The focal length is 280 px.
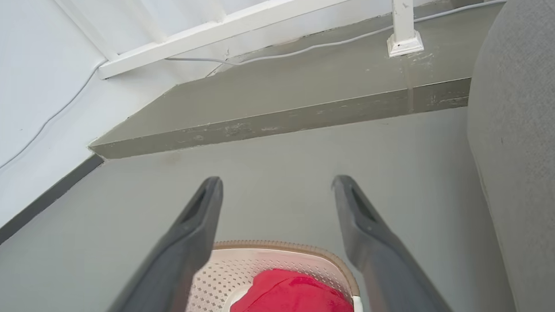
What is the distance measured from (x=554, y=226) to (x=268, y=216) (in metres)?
0.46

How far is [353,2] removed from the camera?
2.631ft

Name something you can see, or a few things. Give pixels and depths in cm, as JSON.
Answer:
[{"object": "basket", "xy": [256, 245], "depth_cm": 40.3}]

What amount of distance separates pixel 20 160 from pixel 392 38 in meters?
1.16

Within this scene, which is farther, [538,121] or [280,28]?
[280,28]

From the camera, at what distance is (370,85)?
2.048ft

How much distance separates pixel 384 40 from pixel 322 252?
58.3 centimetres

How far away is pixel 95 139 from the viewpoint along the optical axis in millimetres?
959

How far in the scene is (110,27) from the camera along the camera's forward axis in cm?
81.2

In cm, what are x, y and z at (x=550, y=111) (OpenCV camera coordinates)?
(21.2, -3.5, 21.9)

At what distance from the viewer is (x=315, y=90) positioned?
685mm

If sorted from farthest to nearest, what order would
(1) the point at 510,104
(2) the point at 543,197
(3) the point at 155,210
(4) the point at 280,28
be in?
1. (4) the point at 280,28
2. (3) the point at 155,210
3. (1) the point at 510,104
4. (2) the point at 543,197

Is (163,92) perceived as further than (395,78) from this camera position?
Yes

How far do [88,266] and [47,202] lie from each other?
0.45 metres

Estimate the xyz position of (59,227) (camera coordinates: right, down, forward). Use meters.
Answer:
(-0.701, 0.230, 0.859)

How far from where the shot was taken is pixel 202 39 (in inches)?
28.17

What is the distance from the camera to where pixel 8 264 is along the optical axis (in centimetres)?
84.4

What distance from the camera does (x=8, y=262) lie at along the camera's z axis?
0.85 m
